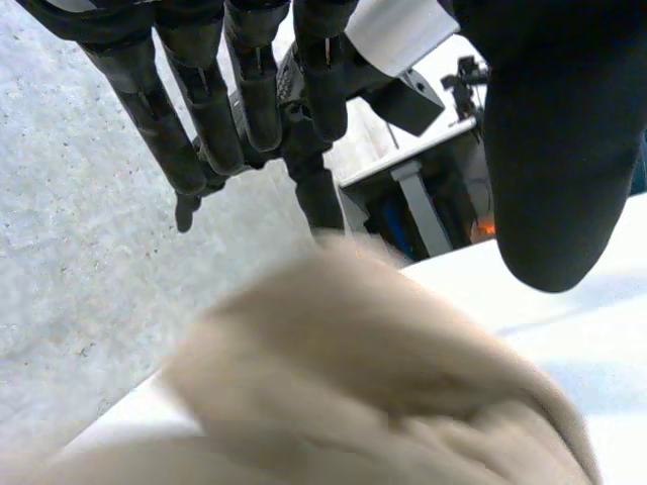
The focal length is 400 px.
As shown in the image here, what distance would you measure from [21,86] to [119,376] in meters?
0.56

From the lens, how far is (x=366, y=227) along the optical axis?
1.85 meters

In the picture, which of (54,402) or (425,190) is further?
(425,190)

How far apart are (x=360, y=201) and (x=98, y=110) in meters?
1.22

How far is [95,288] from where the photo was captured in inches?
28.15

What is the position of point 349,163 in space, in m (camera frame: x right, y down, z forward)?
(0.118, -0.394, 1.890)

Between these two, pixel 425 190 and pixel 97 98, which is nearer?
pixel 97 98

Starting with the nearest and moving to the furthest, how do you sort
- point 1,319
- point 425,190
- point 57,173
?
point 1,319
point 57,173
point 425,190

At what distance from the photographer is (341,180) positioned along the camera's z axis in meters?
1.76

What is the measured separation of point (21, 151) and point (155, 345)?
42.0 centimetres

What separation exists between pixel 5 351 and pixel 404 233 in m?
1.59

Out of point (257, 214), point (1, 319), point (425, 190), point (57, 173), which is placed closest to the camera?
point (1, 319)

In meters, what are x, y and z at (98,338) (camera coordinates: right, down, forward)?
(-0.397, 0.164, 0.692)

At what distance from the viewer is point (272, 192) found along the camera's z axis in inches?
50.35

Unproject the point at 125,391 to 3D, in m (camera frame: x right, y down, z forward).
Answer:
(-0.354, 0.260, 0.702)

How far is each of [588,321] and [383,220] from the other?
1603 millimetres

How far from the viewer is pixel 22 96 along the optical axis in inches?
28.13

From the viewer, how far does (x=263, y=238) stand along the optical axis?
1164 mm

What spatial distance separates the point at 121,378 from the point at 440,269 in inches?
22.91

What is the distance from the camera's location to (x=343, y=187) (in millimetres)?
1742

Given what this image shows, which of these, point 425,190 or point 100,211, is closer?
point 100,211

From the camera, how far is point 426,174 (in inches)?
71.75

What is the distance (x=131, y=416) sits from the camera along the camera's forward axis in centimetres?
57.8
